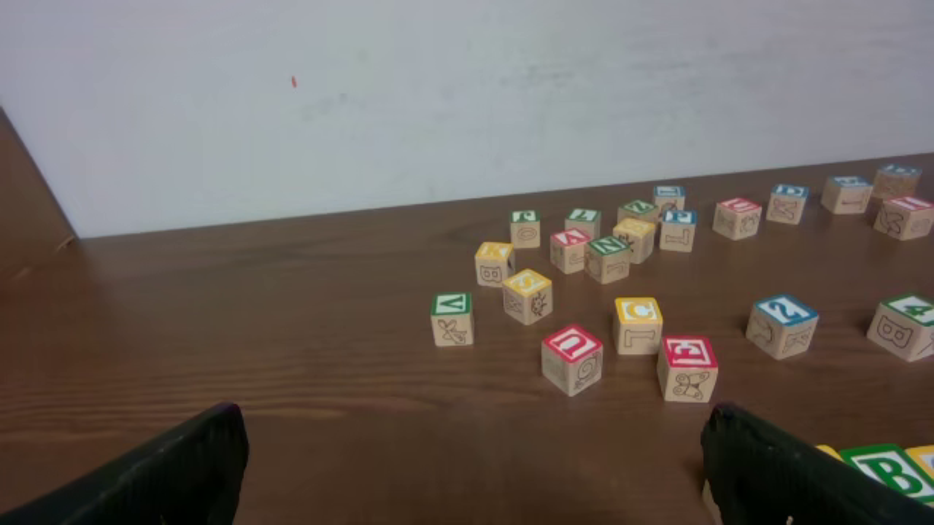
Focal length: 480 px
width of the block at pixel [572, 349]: 0.05 m.
